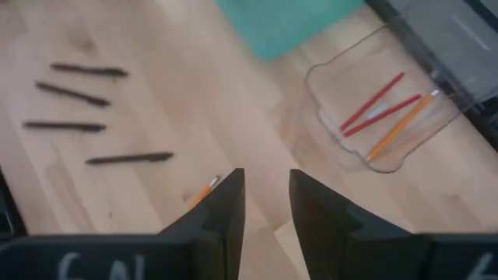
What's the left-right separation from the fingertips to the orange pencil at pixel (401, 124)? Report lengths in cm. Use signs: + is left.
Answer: -24.4
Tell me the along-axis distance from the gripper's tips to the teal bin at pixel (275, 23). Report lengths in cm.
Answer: 41.1
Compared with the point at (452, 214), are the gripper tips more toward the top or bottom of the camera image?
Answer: top
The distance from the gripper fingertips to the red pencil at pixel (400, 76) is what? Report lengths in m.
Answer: 0.434
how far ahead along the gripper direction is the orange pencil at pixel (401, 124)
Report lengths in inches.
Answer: 12.1
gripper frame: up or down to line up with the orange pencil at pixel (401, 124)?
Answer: down
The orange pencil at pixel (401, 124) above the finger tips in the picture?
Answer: yes
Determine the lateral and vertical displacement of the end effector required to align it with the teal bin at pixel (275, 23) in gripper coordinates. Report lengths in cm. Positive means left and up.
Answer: -3.8, 9.3
